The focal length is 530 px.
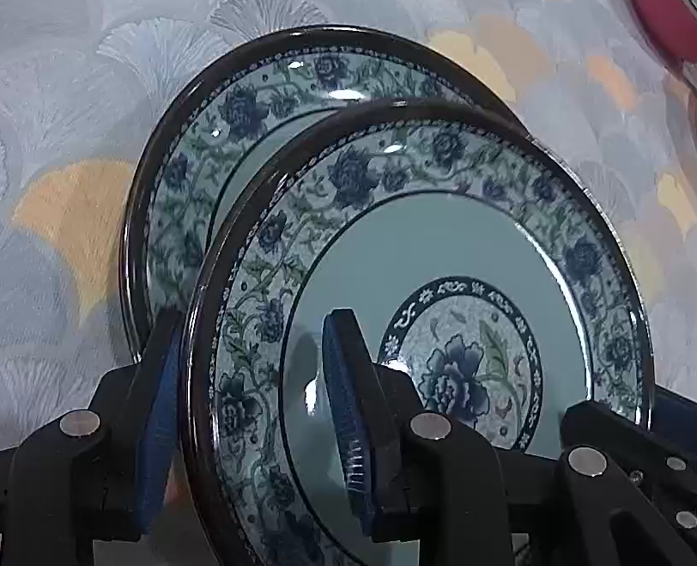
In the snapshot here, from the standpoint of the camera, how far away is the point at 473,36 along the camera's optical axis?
0.801 feet

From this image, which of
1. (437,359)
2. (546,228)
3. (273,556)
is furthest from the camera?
(546,228)

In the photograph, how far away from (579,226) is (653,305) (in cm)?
12.5

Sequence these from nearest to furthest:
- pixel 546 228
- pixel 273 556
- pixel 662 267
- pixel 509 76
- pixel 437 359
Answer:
1. pixel 273 556
2. pixel 437 359
3. pixel 546 228
4. pixel 509 76
5. pixel 662 267

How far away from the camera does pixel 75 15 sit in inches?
5.88

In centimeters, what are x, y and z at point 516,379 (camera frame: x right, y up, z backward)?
(5.4, -3.2, -16.3)

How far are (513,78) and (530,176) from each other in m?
0.101

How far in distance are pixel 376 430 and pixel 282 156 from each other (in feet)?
0.241

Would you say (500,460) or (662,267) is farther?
(662,267)

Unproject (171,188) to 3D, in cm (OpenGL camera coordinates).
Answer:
(-4.6, 2.4, -13.1)

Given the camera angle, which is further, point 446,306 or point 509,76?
point 509,76

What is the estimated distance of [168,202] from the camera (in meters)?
0.130

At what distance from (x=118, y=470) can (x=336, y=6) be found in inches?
7.93

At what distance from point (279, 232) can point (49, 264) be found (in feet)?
0.224

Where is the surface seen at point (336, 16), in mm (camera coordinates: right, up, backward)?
(-2, 111, -203)

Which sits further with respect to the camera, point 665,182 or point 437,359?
point 665,182

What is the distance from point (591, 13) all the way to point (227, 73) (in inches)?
12.37

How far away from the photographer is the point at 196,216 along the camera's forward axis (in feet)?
0.447

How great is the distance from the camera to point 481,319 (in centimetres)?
16.1

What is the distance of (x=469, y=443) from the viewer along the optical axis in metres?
0.080

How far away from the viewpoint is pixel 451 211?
0.165 metres

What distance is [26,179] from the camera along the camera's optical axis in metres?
0.134

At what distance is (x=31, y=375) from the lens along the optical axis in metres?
0.125
